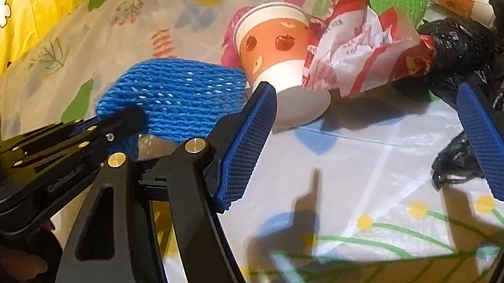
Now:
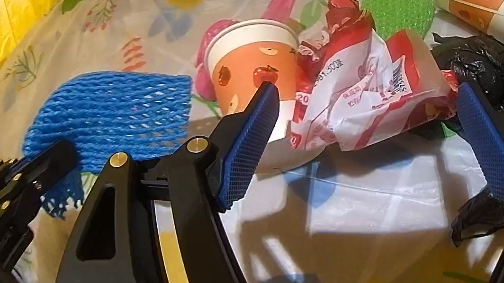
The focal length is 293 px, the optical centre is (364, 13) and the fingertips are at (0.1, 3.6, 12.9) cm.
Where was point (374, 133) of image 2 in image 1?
[366, 78]
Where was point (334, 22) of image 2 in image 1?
out of view
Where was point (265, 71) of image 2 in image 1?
[285, 38]
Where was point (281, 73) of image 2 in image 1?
[297, 41]
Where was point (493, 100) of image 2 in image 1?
[466, 64]
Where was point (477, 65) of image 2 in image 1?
[451, 34]
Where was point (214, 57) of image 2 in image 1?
[241, 32]
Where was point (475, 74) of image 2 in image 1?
[450, 42]
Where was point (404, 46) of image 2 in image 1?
[392, 18]
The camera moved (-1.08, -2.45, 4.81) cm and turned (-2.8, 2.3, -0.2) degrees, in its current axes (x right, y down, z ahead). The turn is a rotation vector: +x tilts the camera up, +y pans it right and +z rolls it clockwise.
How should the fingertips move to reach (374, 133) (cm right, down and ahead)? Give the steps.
Same point in image 1: (366, 78)
Lens distortion: too large to triangulate
Depth ≈ 12.3 cm
Right of the camera ≈ 0.4 cm
Down from the camera ≈ 5.4 cm
From the fingertips = (right, down, depth) − fingertips = (0.4, 5.4, 12.3) − (0.1, 3.6, 12.9) = (0.3, 1.8, -0.6) cm
Would closing now pinch that exact spot? maybe
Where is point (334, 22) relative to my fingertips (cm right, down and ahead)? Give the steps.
Same point in image 1: out of view, so can't triangulate
Depth ≈ 14.4 cm
Right of the camera = (x − centre x) × depth ÷ focal length = (334 − 364) × 14.4 ÷ 293 = -1.5 cm
Down from the camera = (y − centre y) × depth ÷ focal length = (22 − 13) × 14.4 ÷ 293 = 0.4 cm
From the fingertips = (right, down, depth) − fingertips = (-1.5, 0.4, 14.4) − (0.1, 3.6, 12.9) = (-1.6, -3.2, 1.5) cm
Would closing now pinch that exact spot? no
